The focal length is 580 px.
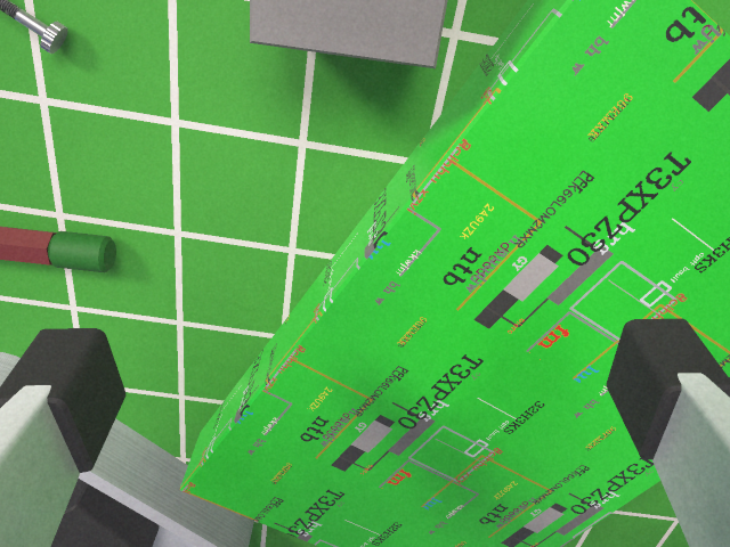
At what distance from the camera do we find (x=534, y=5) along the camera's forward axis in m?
0.123

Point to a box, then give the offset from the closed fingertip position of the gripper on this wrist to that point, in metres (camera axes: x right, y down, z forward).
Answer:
(540, 286), offset (0.042, -0.011, 0.045)

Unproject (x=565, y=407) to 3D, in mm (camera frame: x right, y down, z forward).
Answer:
(56, 38, 162)

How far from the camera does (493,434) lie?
0.554 feet

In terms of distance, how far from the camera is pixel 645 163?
0.402 feet

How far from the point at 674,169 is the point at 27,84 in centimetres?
15.3

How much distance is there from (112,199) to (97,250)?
1.4 cm

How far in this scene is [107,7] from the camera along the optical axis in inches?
5.29

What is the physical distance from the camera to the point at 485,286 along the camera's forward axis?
0.141 m

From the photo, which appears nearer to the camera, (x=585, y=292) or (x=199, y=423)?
(x=585, y=292)

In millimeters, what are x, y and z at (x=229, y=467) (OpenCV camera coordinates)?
(-42, 60, 181)

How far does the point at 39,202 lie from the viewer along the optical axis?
16.2 cm

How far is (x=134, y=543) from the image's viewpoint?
22.0 centimetres

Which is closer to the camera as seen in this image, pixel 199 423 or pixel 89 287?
pixel 89 287

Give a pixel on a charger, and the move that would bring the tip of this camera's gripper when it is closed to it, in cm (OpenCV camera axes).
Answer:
(102, 522), offset (-9.5, 7.6, 11.6)

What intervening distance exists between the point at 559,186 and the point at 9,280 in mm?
159

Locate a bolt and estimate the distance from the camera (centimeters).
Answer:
[39,27], 13.3 centimeters

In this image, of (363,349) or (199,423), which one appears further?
(199,423)

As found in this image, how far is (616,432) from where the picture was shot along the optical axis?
16.6 centimetres

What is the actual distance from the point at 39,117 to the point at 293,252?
0.073 metres
